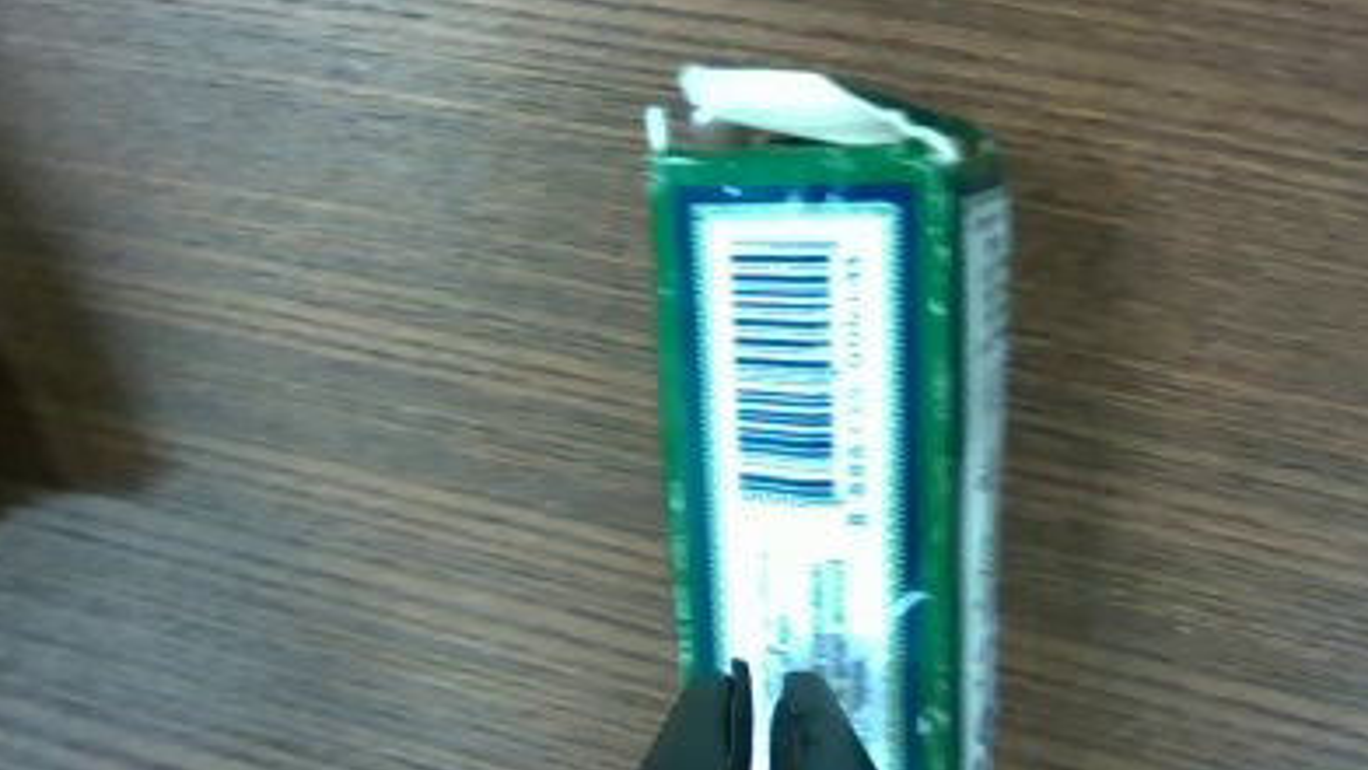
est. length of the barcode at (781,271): 2.2 centimetres
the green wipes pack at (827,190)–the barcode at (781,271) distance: 0.8 centimetres
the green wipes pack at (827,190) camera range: 9.3 centimetres
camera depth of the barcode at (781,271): 9.4 centimetres
